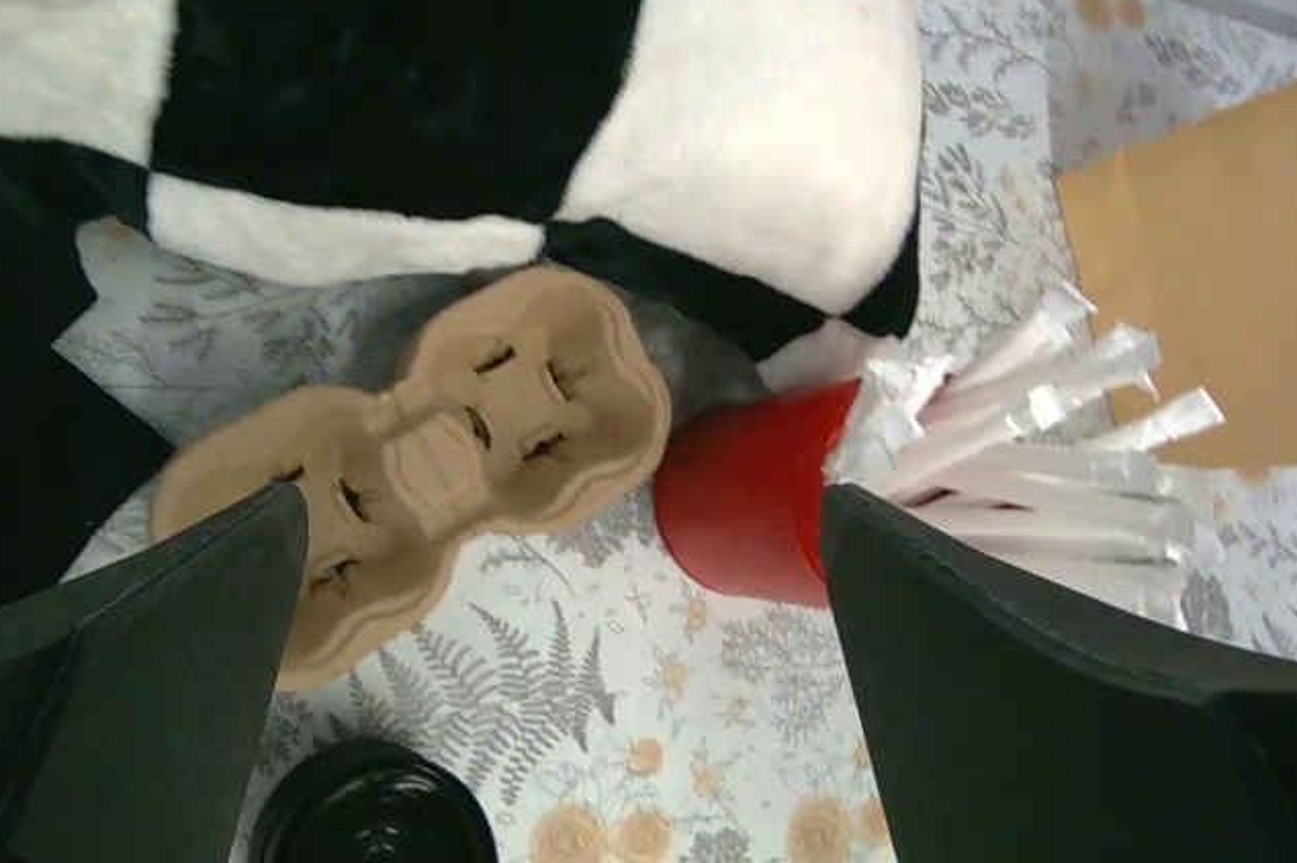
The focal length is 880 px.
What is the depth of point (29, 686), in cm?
7.4
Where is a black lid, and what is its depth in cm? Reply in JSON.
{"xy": [367, 802], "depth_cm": 34.3}
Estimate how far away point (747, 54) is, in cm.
31.9
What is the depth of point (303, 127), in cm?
29.3
